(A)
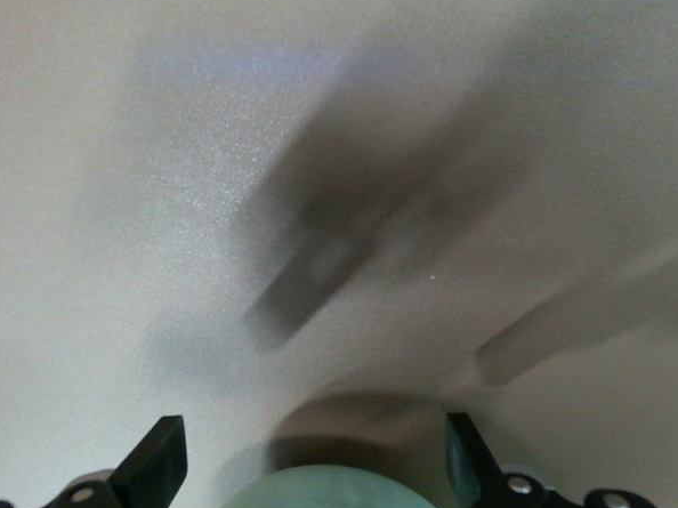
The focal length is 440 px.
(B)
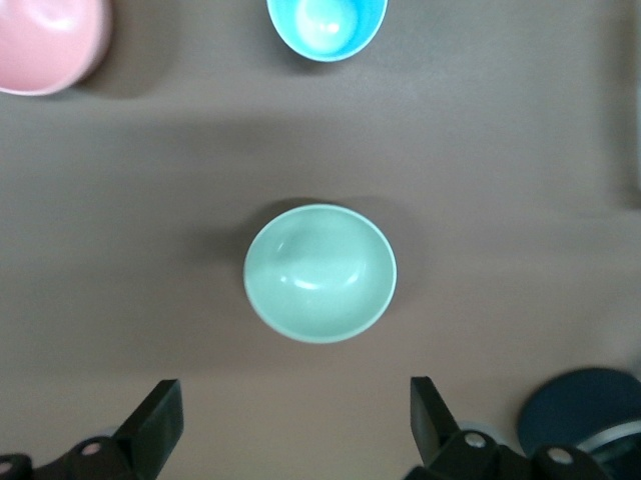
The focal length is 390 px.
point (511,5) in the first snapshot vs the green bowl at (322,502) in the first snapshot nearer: Point (511,5) in the first snapshot
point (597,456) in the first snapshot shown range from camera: 7.0 inches
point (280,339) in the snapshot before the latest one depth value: 6.8 inches
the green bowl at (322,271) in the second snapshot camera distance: 15.5 inches
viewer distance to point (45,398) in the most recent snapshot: 18.3 inches
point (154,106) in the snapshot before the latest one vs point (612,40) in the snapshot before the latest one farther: Point (154,106) in the snapshot before the latest one
